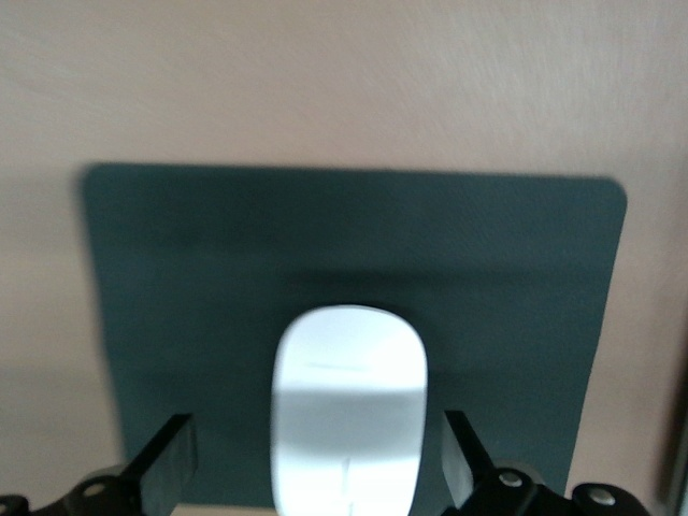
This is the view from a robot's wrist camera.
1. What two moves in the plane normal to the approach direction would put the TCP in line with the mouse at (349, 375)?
Right 11 mm, then up 18 mm
